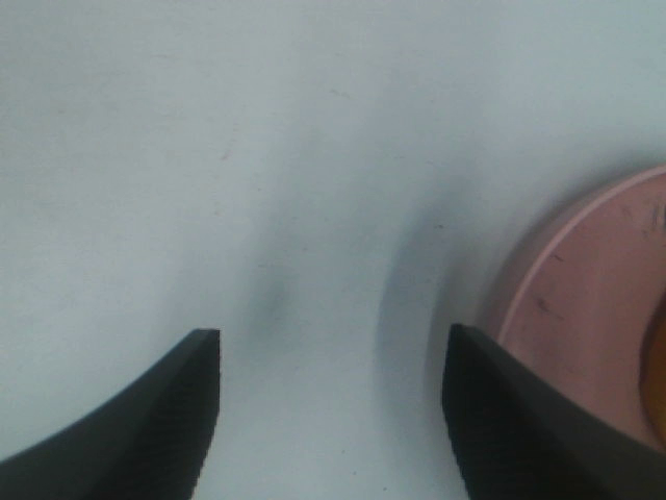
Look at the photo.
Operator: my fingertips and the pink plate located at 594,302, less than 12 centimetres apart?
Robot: No.
